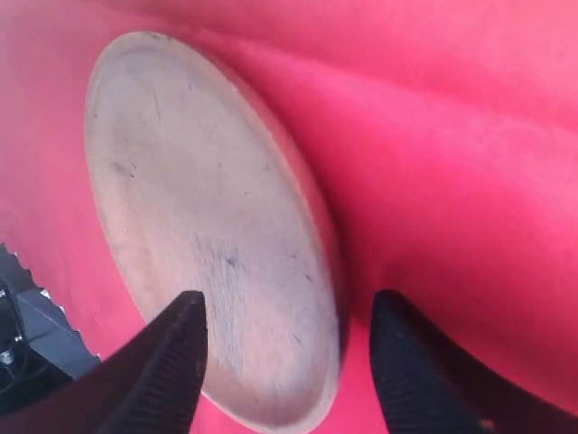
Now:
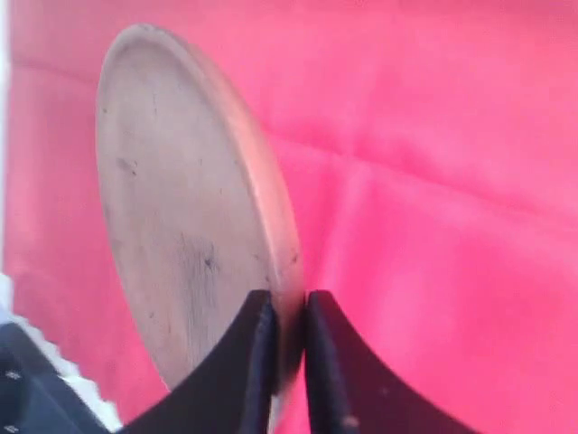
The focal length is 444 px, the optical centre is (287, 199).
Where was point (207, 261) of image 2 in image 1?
moved
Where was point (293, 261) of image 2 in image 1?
moved
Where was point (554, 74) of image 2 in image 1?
out of view
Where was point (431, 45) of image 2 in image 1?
out of view
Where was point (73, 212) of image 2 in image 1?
out of view
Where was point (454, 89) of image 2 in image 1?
out of view
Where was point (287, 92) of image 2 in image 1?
out of view
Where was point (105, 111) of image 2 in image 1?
moved
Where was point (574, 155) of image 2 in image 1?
out of view
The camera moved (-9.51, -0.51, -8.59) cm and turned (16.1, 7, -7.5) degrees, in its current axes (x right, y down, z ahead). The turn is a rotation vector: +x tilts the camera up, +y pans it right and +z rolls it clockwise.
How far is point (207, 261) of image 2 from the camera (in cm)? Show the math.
In image 1: it moved, so can't triangulate
Estimated depth ~ 16.2 cm
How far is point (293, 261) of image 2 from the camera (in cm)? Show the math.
In image 1: it moved, so can't triangulate
Estimated depth ~ 10.4 cm
